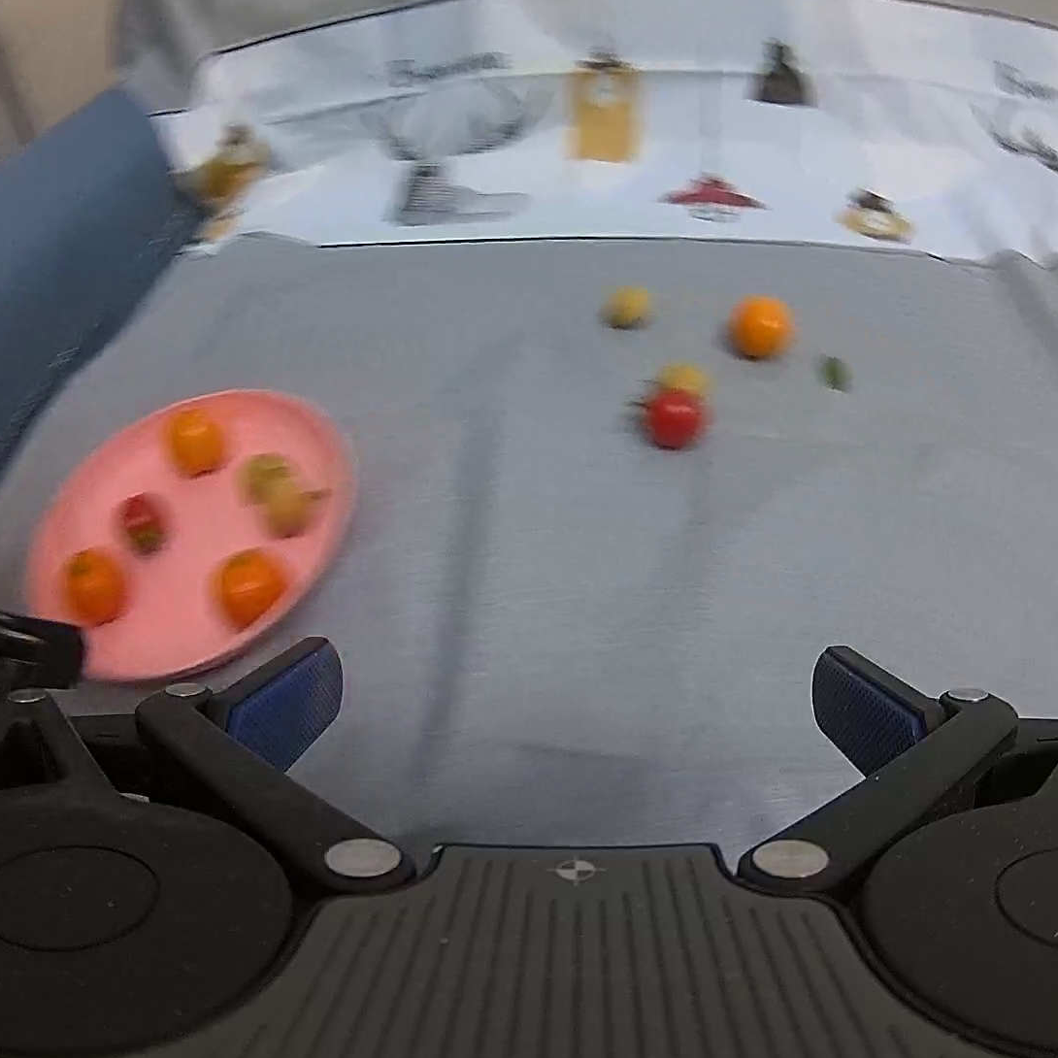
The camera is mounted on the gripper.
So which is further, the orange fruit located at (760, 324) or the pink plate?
The orange fruit is the more distant one.
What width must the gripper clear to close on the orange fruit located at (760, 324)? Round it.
About 4 centimetres.
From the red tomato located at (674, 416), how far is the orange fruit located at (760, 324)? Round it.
Best guess: 10 centimetres.
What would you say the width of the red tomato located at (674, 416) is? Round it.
About 3 centimetres.
